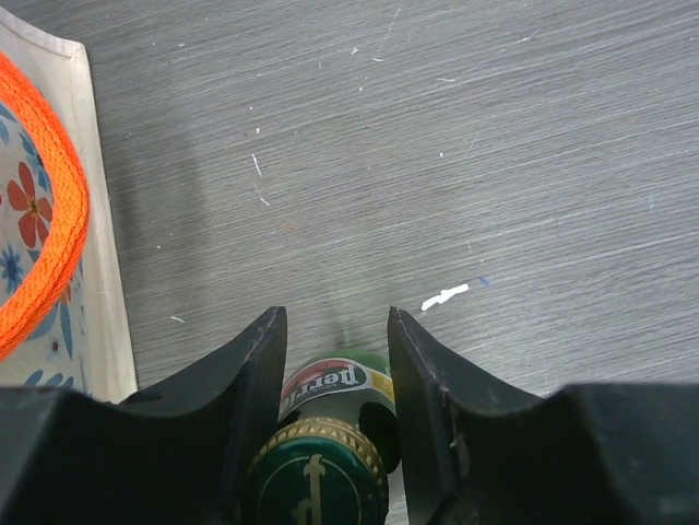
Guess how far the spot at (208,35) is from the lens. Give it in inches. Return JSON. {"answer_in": 12.1}
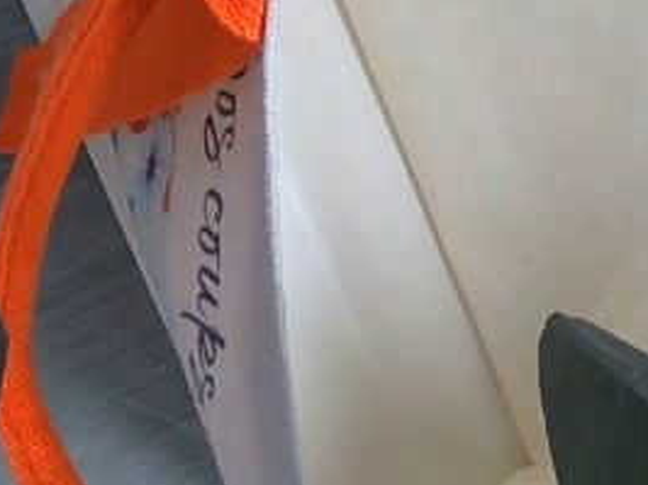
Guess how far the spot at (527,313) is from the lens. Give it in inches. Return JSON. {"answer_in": 16.5}
